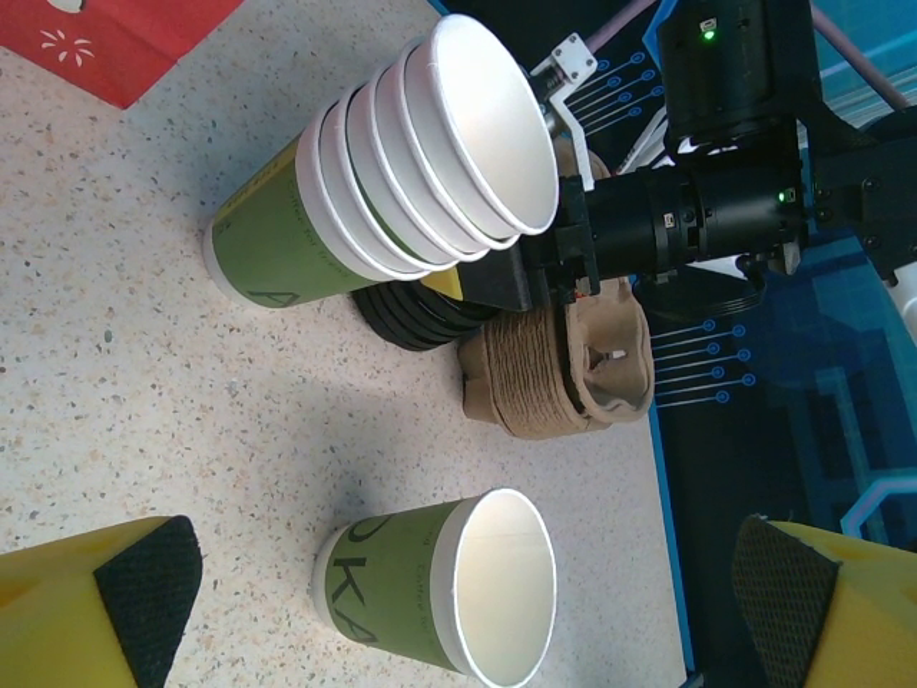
What two moves in the plane perpendicular to the gripper's axis would put the TCP in line with the green paper cup seen at [447, 586]? Don't use digits.
eight millimetres to the left and one hundred twenty-five millimetres down
200 millimetres forward along the gripper axis — would that still leave it short of the green paper cup seen at [447, 586]? Write 1 for yes and 0 for no.
0
